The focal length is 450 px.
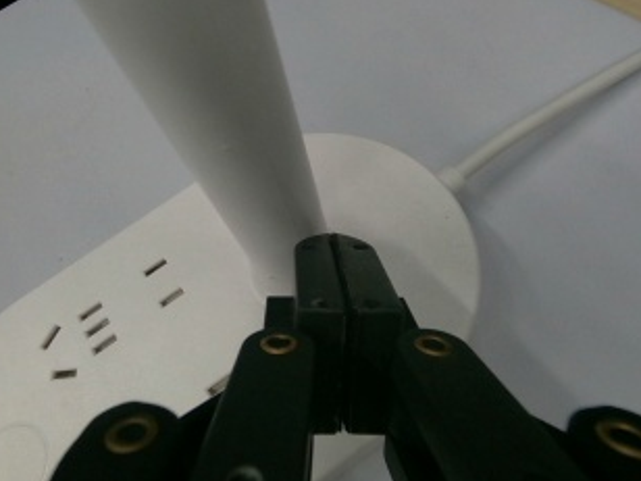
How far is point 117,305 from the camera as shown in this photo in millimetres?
137

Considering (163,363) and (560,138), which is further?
(560,138)

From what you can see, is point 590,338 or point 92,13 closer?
point 92,13

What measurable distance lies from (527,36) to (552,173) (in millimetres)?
73

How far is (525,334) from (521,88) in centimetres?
10.3

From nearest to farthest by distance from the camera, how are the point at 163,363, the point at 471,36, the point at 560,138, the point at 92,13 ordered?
the point at 92,13, the point at 163,363, the point at 560,138, the point at 471,36

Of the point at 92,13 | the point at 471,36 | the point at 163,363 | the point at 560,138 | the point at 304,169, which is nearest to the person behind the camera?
the point at 92,13

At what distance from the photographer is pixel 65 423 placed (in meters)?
0.12

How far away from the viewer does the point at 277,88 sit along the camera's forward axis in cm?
6.7

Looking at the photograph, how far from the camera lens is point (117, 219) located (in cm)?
19.1

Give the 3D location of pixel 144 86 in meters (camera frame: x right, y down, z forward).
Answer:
(-0.025, -0.022, 0.061)

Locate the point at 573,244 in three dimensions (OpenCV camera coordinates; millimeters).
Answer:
(85, 1, 159)

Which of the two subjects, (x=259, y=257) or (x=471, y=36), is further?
(x=471, y=36)

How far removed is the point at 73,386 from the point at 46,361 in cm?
1.4

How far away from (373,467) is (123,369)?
0.251ft

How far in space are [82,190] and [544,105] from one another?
0.653ft

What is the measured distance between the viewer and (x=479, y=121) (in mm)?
187

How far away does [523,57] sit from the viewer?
0.20m

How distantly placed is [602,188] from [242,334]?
135 mm

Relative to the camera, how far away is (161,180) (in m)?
0.20

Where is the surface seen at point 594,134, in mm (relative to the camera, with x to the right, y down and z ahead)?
(102, -40, 177)

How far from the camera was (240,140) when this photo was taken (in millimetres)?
72

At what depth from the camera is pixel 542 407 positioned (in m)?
0.14
